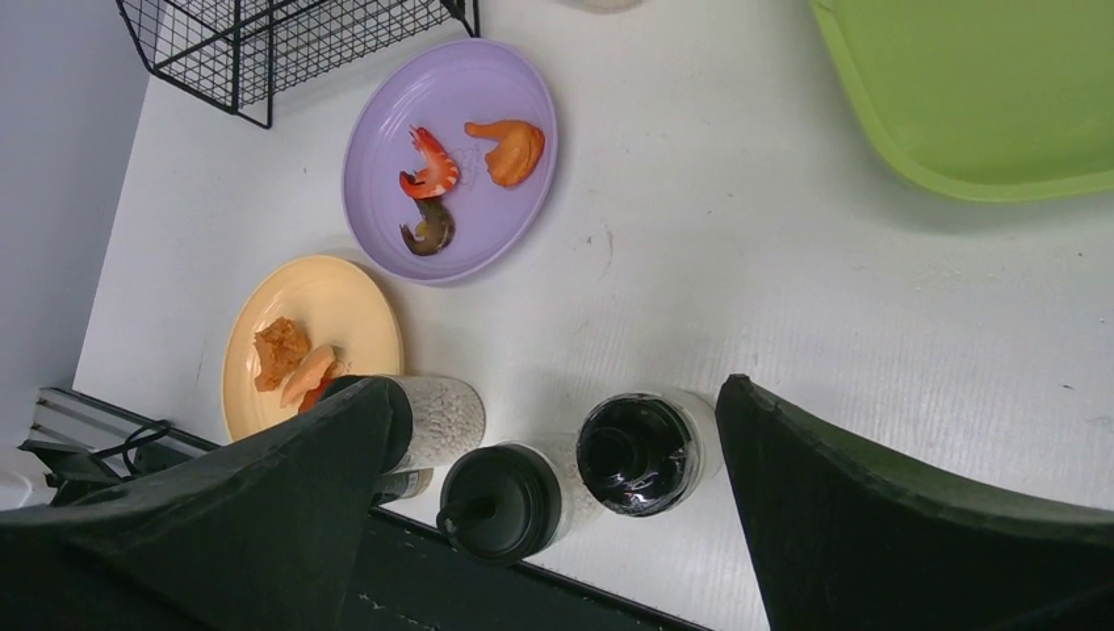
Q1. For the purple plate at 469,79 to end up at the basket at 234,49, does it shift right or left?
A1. left

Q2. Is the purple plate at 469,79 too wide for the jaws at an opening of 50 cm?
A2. no

